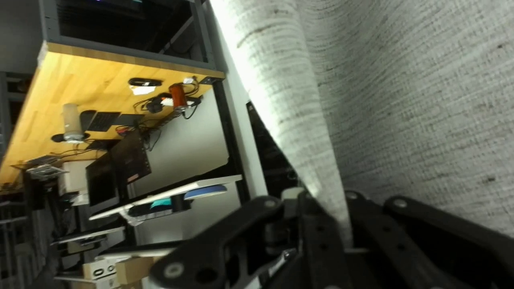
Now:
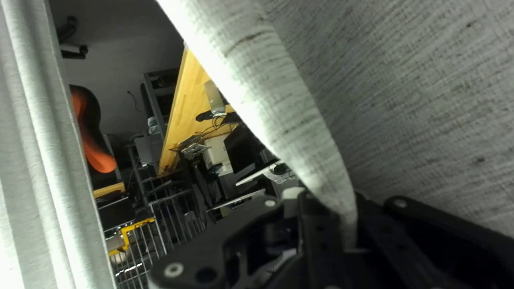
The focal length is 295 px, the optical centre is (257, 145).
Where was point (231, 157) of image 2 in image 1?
[91, 187]
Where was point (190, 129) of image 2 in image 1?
[43, 149]
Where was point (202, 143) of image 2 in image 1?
[58, 166]
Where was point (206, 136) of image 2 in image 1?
[65, 159]
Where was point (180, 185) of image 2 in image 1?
[20, 209]
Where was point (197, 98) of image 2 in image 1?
[54, 118]
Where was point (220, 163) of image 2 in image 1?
[76, 192]
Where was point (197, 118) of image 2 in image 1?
[53, 138]
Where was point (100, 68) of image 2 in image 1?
out of view
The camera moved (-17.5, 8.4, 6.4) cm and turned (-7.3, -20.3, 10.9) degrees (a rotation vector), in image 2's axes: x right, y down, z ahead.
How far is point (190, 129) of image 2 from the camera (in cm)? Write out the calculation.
In image 1: (43, 149)
Lens distortion: small
With the camera's turn undone = (43, 149) rotated by (7.3, 20.3, -10.9) degrees = (174, 139)
Parallax in x = 174 - 190 = -16 px
Pixels from centre = 174 - 257 = -83 px
Depth = (focal length · move right - pixels from centre · move ahead) / parallax = (295 · (-17.5) - (-83) · 6.4) / (-16) = (-5162.5 - (-531.2)) / (-16) = -4631.3 / (-16) = 289.5 cm
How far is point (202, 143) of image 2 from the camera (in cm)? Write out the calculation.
In image 1: (58, 166)
Lens distortion: small
With the camera's turn undone = (58, 166) rotated by (7.3, 20.3, -10.9) degrees = (188, 151)
Parallax in x = 188 - 202 = -14 px
Pixels from centre = 188 - 257 = -69 px
Depth = (focal length · move right - pixels from centre · move ahead) / parallax = (295 · (-17.5) - (-69) · 6.4) / (-14) = (-5162.5 - (-441.6)) / (-14) = -4720.9 / (-14) = 337.2 cm
